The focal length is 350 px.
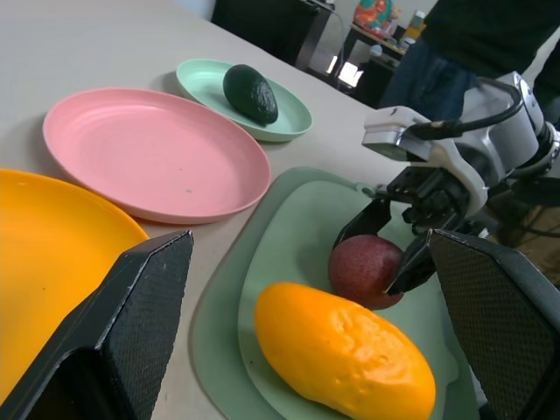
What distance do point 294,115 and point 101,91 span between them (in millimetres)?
259

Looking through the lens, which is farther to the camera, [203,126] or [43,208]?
[203,126]

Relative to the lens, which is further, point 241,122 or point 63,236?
point 241,122

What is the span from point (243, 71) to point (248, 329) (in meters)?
0.33

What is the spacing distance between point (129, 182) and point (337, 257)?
170mm

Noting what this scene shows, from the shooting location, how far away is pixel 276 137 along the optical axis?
41.8cm

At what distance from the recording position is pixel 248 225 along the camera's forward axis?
0.29 meters

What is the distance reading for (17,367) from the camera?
0.16 m

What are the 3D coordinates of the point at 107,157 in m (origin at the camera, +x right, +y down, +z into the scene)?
(-0.141, -0.045, 0.282)

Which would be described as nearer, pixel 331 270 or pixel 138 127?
pixel 331 270

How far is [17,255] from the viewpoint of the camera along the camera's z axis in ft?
0.64

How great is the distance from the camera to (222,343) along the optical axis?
0.658 ft

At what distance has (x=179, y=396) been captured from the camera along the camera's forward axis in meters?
0.17

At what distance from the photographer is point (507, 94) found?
0.28 m

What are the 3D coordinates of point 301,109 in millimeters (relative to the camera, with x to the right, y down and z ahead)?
(32, -150, 504)

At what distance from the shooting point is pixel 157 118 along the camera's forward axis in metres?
0.35

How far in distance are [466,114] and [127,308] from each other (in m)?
0.31

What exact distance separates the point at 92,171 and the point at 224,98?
0.24 meters

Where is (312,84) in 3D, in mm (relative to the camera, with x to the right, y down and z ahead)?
(69, -266, 715)

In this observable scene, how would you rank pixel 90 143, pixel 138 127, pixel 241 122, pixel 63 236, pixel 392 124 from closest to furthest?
pixel 63 236 < pixel 392 124 < pixel 90 143 < pixel 138 127 < pixel 241 122

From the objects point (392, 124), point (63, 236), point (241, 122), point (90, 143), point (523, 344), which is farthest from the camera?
point (241, 122)

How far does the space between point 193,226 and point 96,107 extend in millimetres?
163

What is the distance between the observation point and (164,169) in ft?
0.99
